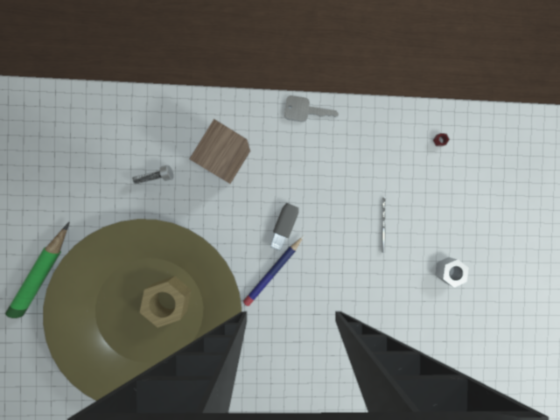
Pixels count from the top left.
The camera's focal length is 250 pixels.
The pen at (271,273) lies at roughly 257 millimetres from the camera.
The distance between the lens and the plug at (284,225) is 255 millimetres.
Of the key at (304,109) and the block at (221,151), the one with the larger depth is the key.
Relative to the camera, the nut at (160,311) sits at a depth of 246 millimetres.
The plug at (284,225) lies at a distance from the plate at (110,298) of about 192 millimetres.
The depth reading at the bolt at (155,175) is 247 millimetres.
